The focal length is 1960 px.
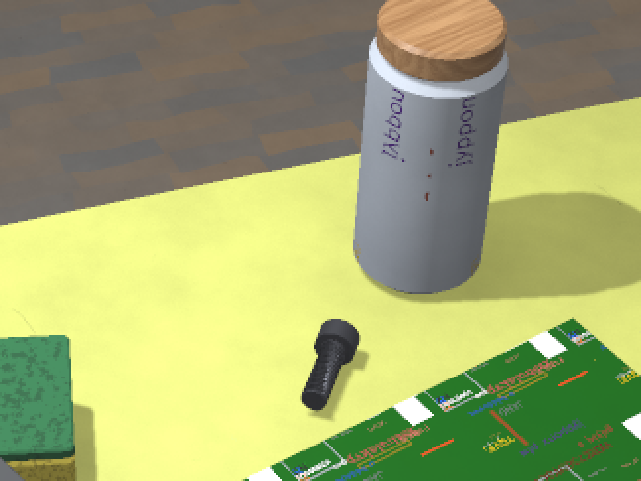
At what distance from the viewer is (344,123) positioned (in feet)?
7.744

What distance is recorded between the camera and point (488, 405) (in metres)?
0.782

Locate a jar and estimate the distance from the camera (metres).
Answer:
(428, 138), 0.850 metres

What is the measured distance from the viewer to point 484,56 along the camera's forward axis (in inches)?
32.74

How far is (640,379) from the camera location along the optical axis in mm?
798

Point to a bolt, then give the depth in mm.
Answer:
[328, 361], 857 mm

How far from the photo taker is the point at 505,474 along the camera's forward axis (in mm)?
753

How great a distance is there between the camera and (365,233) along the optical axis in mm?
903

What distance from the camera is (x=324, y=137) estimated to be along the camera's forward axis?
2337mm

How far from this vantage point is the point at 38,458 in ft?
2.538
